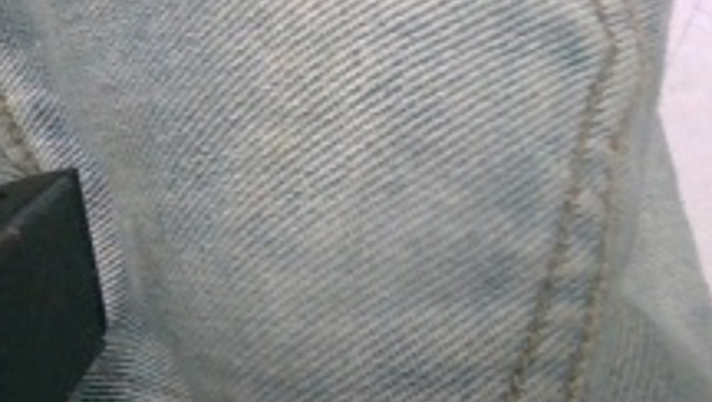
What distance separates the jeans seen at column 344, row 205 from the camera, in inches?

3 inches

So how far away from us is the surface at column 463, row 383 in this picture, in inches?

3 inches

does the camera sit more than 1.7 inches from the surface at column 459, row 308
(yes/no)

Yes

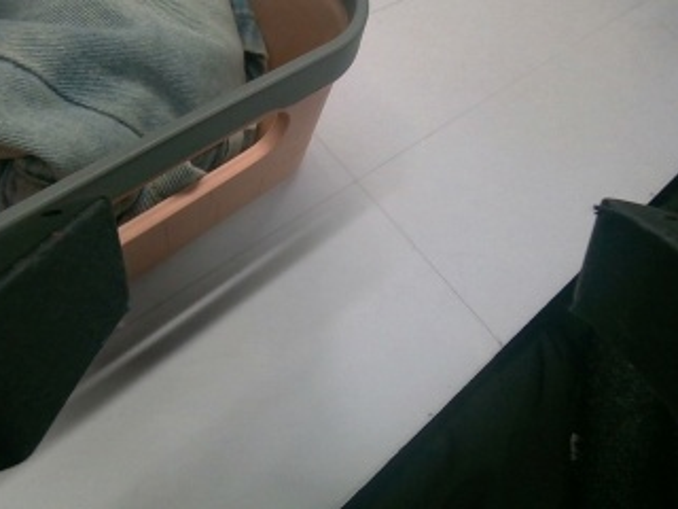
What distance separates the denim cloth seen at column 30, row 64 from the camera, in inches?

5 inches

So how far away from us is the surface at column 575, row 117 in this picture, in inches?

12 inches

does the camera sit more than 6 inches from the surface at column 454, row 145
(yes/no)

Yes

